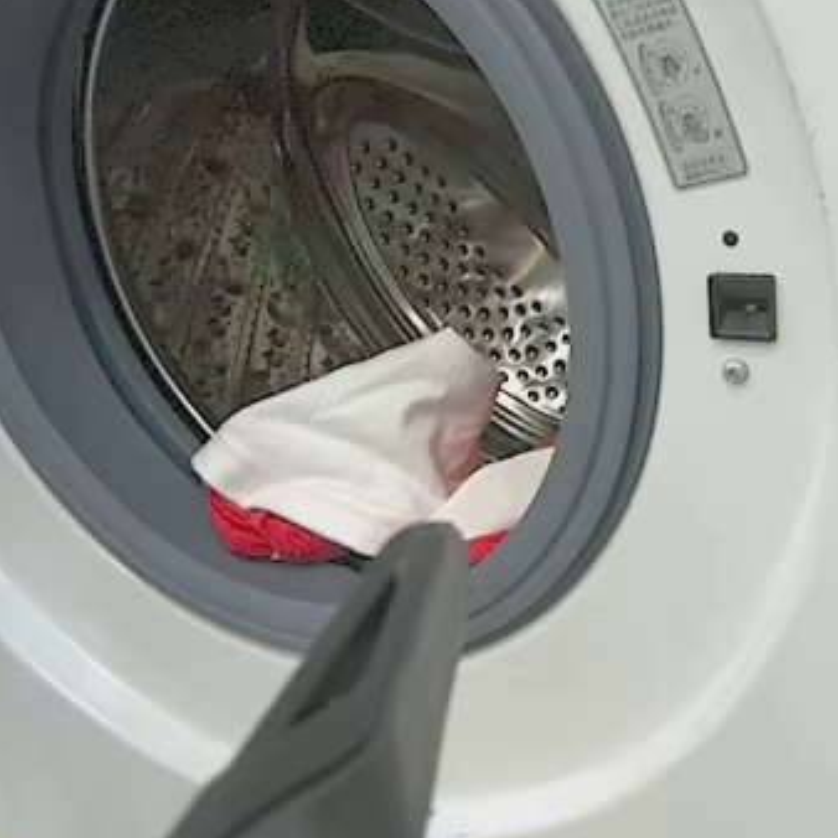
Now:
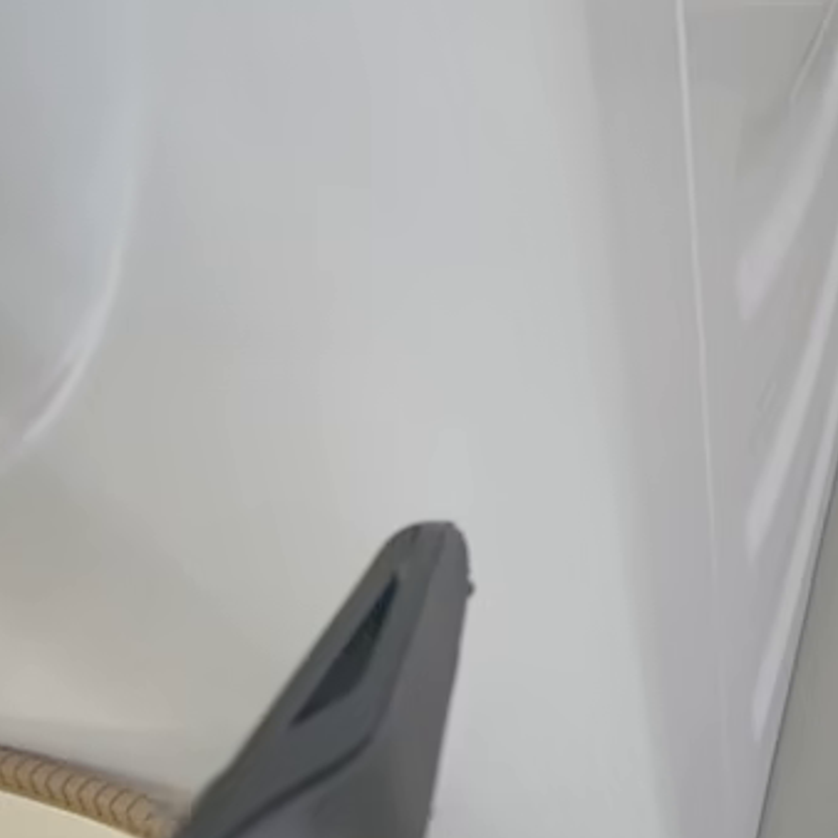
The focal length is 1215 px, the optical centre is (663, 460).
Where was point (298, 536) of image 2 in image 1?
out of view
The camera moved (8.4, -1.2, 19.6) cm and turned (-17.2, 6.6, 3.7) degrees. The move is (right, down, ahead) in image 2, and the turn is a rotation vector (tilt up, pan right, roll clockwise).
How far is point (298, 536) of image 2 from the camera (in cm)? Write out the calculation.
In image 1: out of view, so can't triangulate
Depth ≈ 28.0 cm
